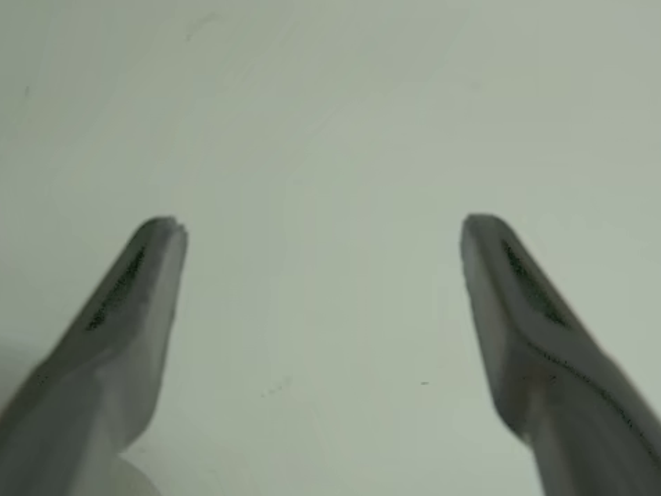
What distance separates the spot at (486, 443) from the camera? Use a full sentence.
The photo places the spot at (486, 443) at a depth of 0.818 m.
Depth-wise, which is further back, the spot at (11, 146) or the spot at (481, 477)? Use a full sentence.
For the spot at (11, 146) versus the spot at (481, 477), the deeper object is the spot at (481, 477).
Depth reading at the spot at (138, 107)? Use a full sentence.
From the lens, the spot at (138, 107) is about 0.616 m away.
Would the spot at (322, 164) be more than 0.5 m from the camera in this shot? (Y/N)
Y.
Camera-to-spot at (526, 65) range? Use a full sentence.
The z-distance from the camera to the spot at (526, 65) is 0.579 m.
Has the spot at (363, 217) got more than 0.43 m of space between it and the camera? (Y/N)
Y.
